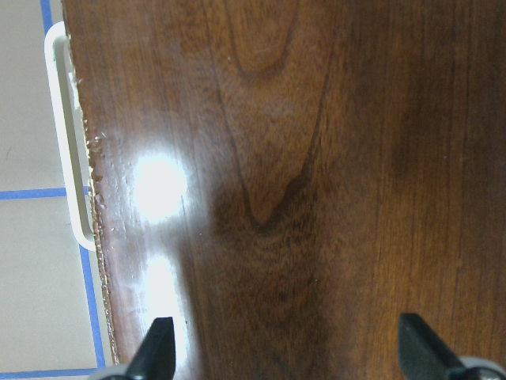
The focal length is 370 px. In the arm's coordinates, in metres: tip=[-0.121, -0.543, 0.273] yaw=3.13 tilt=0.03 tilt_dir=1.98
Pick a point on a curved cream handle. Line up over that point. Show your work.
Curved cream handle: at (55, 41)
Spot straight below the gripper: (274, 268)
Offset right in the image ~ -0.148 m
Offset up in the image ~ 0.150 m
Image right, in the arm's axes = (cos(yaw), sin(yaw)) = (cos(3.13), sin(3.13)) = (-1.000, 0.012)
Image up, in the arm's axes = (-sin(yaw), cos(yaw)) = (-0.012, -1.000)
Move = offset right * image right + offset up * image up = -0.148 * (-1.000, 0.012) + 0.150 * (-0.012, -1.000) = (0.146, -0.152) m
Goal = tip + move = (-0.121, -0.543) + (0.146, -0.152) = (0.025, -0.695) m
Distance to move = sqrt(0.146**2 + (-0.152)**2) = 0.211 m
Lined up before moving (within 0.02 m)? 0.211 >= 0.02, so no
